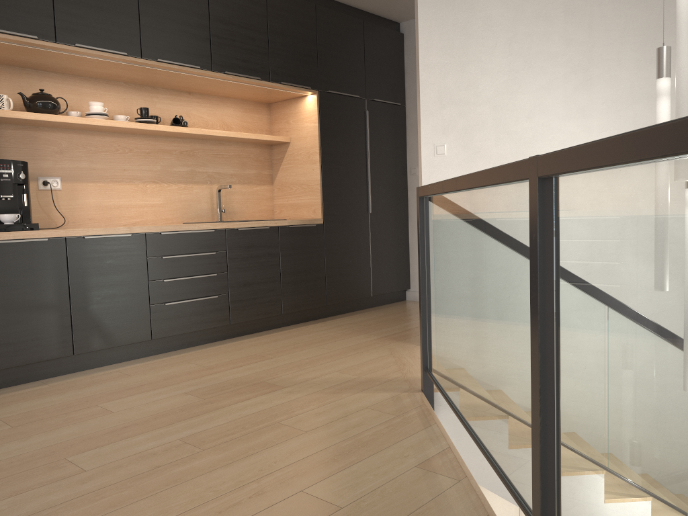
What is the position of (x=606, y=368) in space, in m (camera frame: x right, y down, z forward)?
(0.47, 0.20, 1.08)

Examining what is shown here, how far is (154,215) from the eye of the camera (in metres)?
4.48

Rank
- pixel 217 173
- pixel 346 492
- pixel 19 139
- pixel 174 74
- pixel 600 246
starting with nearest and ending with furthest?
pixel 600 246 < pixel 346 492 < pixel 19 139 < pixel 174 74 < pixel 217 173

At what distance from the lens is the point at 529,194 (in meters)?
1.36

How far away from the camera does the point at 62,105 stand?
397cm

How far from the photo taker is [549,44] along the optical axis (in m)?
3.79

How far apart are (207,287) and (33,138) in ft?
4.81

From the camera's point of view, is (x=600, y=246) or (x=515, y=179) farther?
(x=515, y=179)

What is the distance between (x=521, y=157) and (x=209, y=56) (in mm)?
2214

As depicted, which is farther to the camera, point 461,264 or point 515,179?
point 461,264

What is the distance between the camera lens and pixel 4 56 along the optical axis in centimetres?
351

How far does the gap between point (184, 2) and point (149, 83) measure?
0.68m

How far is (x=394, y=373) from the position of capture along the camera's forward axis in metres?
3.27

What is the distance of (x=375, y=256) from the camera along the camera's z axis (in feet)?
18.0

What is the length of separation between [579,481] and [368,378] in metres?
2.02

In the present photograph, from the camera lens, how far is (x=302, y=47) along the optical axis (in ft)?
15.6

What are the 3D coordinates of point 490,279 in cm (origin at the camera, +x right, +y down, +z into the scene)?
(44, 7, 178)

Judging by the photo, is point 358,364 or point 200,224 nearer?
point 358,364

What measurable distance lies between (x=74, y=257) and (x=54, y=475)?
1653 mm

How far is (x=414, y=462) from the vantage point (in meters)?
2.11

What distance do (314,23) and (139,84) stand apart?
1488 mm

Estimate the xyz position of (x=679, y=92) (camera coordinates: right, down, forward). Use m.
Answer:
(1.43, -0.70, 2.53)

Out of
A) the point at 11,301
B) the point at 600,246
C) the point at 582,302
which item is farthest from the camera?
the point at 11,301
